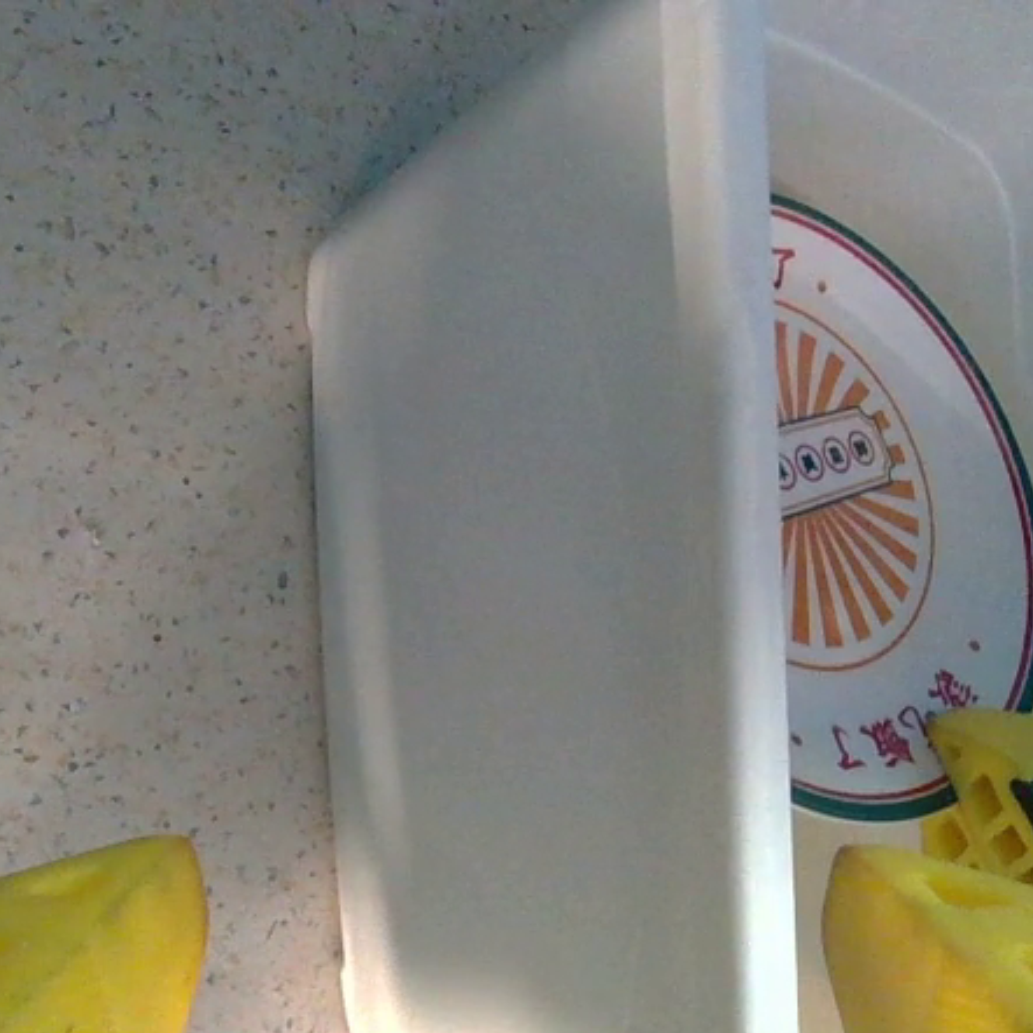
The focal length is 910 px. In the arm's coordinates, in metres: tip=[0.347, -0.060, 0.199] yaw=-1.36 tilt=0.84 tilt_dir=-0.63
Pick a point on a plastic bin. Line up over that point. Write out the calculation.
Plastic bin: at (714, 483)
Going straight down, the gripper lands at: (61, 712)
Error right in the image ~ 0.047 m
Error up in the image ~ 0.047 m
Image right, in the arm's axes = (cos(yaw), sin(yaw)) = (cos(-1.36), sin(-1.36)) = (0.209, -0.978)
Image up, in the arm's axes = (-sin(yaw), cos(yaw)) = (0.978, 0.209)
Move = error right * image right + error up * image up = 0.047 * (0.209, -0.978) + 0.047 * (0.978, 0.209) = (0.056, -0.036) m
Goal = tip + move = (0.347, -0.060) + (0.056, -0.036) = (0.403, -0.096) m
Distance to move = sqrt(0.056**2 + (-0.036)**2) = 0.067 m
Already lined up (within 0.02 m)? 0.067 >= 0.02, so no
